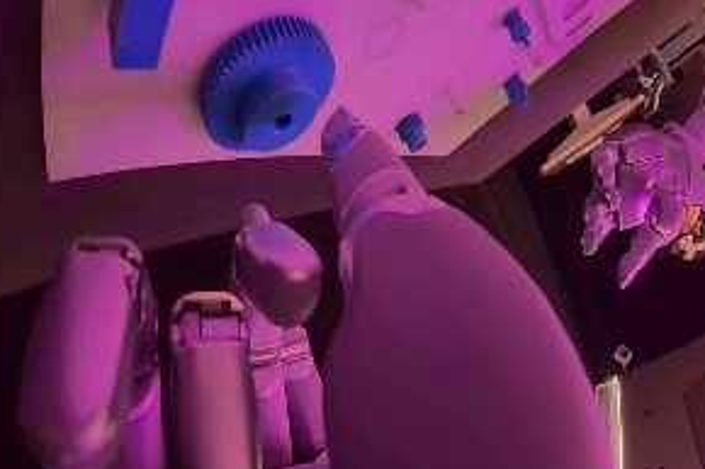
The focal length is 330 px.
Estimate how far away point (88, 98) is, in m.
0.091
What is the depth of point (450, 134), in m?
0.332
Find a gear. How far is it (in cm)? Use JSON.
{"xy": [266, 83], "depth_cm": 11.8}
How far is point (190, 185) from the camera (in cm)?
18.1
